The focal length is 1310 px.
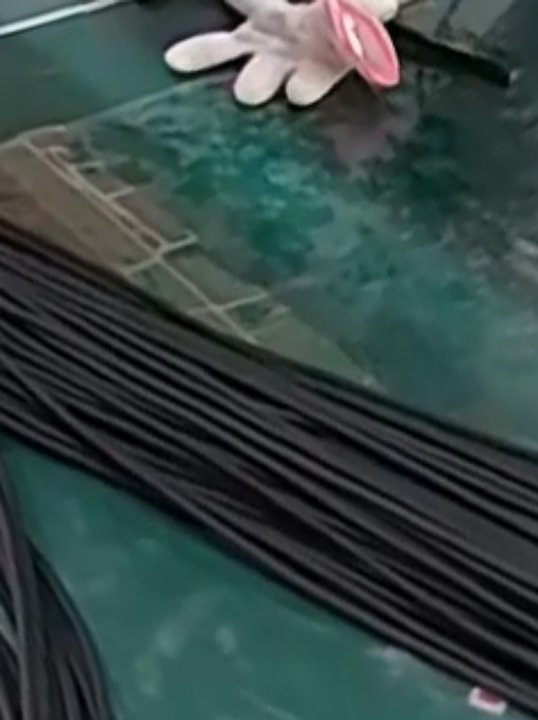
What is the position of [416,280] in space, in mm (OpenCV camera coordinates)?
(71, -38, 626)

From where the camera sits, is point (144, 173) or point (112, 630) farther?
point (144, 173)

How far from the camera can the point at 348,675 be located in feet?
1.45

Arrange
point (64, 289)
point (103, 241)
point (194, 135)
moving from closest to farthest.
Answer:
point (64, 289)
point (103, 241)
point (194, 135)

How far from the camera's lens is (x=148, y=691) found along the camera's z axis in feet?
1.43

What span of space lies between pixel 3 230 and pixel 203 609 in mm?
216

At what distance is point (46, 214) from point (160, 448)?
0.567 feet

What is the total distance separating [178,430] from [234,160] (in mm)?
220

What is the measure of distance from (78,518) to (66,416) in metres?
0.04

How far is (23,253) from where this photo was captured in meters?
0.58

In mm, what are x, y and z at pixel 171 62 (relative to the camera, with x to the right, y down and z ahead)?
(-54, -166, 749)

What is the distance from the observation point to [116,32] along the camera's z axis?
80.0cm

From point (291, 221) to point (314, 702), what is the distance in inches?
11.08

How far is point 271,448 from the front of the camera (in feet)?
1.63

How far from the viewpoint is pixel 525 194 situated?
675mm

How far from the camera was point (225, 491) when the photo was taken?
0.49m

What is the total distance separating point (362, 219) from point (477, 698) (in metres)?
0.29

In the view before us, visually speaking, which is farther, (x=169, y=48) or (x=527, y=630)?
(x=169, y=48)

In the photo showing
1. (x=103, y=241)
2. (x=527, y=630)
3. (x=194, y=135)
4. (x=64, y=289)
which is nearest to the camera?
(x=527, y=630)

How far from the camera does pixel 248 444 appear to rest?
50.0 cm

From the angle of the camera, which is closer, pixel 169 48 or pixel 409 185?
pixel 409 185

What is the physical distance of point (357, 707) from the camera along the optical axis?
1.419 feet

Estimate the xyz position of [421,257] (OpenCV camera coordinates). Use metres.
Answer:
(0.074, -0.050, 0.637)
